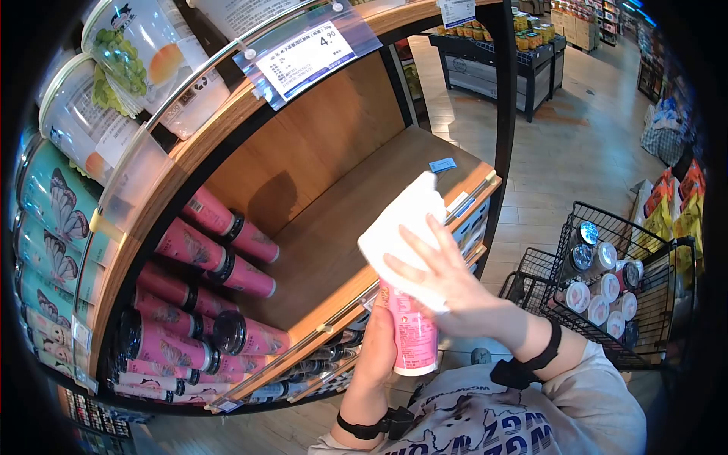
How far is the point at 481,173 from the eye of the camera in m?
0.521

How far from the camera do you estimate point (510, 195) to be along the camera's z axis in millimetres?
1755

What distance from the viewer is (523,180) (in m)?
1.771

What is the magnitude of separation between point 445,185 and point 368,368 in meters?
0.453

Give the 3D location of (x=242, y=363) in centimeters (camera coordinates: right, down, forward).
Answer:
(-26.9, 28.7, 39.5)

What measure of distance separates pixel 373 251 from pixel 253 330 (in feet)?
0.986

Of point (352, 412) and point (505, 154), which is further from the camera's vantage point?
point (505, 154)

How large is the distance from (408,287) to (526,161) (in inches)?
95.97

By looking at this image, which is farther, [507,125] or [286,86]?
[507,125]

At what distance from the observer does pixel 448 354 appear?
129.1 centimetres

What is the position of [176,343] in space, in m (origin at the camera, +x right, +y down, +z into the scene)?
(-0.329, 0.195, 0.269)

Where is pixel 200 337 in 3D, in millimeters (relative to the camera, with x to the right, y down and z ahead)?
(-347, 224, 359)

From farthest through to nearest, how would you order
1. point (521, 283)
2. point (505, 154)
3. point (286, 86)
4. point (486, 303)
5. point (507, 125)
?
point (521, 283) > point (505, 154) > point (507, 125) > point (486, 303) > point (286, 86)

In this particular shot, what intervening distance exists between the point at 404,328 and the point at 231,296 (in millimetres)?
575

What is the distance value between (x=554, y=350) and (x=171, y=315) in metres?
0.657

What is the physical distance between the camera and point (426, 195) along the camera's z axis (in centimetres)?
26.3

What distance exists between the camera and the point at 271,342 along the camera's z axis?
411mm

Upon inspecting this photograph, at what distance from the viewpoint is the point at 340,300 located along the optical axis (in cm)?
49.6

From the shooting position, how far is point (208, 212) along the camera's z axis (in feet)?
1.344

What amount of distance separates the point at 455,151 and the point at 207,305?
778mm

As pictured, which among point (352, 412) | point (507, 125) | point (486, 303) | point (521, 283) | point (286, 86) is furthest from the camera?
point (521, 283)

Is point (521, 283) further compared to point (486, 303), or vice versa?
point (521, 283)

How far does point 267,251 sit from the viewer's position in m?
0.583
